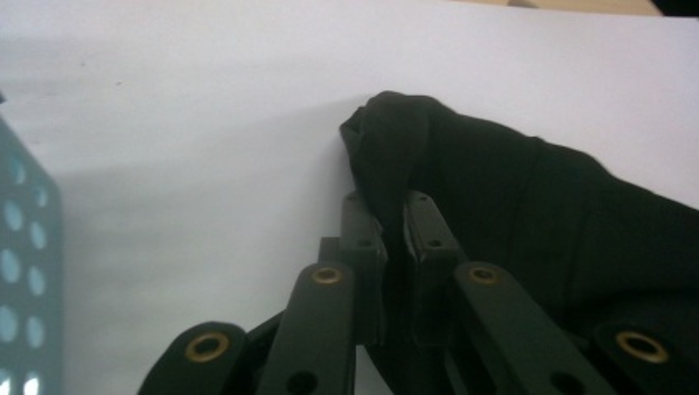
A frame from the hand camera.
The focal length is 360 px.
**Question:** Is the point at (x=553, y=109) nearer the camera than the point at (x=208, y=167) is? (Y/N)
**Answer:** N

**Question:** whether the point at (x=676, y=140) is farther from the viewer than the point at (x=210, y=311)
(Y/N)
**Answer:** Y

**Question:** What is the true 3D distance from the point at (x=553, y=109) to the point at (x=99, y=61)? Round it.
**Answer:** 28cm

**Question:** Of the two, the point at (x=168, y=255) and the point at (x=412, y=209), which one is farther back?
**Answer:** the point at (x=168, y=255)

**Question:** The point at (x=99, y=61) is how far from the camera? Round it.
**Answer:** 17cm

